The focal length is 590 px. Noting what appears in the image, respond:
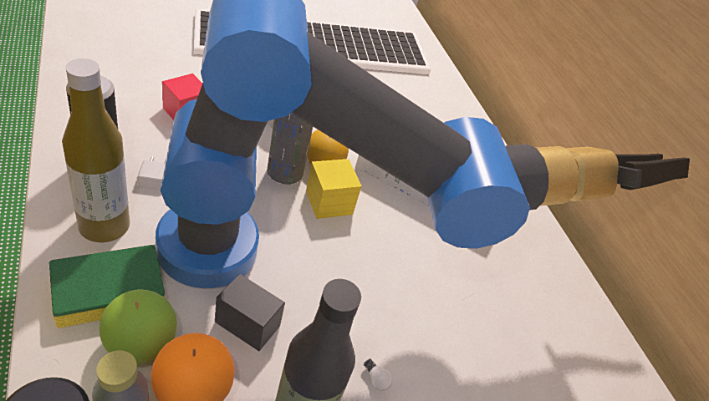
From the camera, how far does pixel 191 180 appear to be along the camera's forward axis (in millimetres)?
582

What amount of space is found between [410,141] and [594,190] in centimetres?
22.3

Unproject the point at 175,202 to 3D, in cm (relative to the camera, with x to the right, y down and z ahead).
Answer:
(-18.3, 0.2, 60.3)

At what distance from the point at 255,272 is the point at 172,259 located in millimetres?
103

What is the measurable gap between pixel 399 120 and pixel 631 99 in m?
0.435

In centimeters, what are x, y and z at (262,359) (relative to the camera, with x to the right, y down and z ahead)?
(-10.1, 17.6, 65.3)

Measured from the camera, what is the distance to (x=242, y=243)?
714 mm

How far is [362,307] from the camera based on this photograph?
72.8 centimetres

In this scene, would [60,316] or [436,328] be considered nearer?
[60,316]

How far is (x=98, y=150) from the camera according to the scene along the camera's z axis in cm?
61.8

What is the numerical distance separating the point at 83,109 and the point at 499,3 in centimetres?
77.8

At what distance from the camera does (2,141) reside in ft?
6.053

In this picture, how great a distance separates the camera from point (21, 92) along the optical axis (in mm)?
2015

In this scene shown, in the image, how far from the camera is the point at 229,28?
1.571 feet

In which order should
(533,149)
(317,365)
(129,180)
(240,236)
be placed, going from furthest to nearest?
(129,180), (240,236), (533,149), (317,365)

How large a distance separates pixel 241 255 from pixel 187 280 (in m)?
0.067

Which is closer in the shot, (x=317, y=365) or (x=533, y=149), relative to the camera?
(x=317, y=365)

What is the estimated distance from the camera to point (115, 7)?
1.068 meters

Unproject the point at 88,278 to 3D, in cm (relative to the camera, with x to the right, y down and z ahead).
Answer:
(-29.0, 8.5, 64.5)

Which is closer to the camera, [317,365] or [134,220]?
[317,365]

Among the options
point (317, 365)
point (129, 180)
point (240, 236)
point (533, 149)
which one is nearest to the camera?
point (317, 365)

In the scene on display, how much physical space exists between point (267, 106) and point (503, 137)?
676 millimetres

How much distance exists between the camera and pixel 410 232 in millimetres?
833
